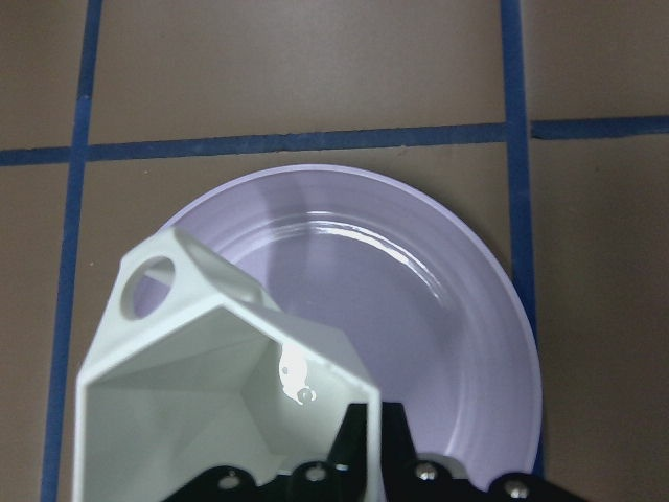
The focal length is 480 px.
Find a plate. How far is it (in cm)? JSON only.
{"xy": [353, 251], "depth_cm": 23.5}
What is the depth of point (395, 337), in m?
0.227
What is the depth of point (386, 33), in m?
0.256
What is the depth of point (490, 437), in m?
0.207
